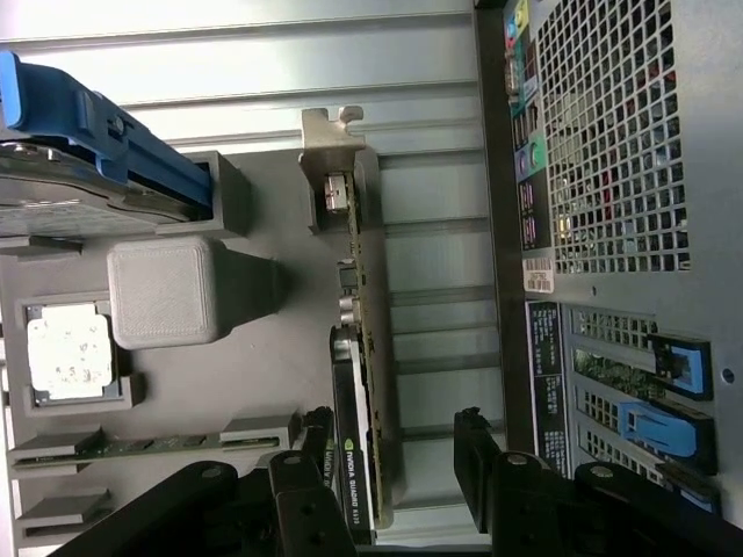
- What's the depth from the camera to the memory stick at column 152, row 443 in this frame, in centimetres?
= 25.0
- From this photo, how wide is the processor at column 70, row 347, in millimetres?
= 45
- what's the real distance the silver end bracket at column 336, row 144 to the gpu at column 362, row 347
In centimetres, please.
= 8.3
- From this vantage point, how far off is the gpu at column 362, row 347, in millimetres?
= 185
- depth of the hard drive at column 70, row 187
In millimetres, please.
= 134
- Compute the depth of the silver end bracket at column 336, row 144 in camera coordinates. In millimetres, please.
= 139
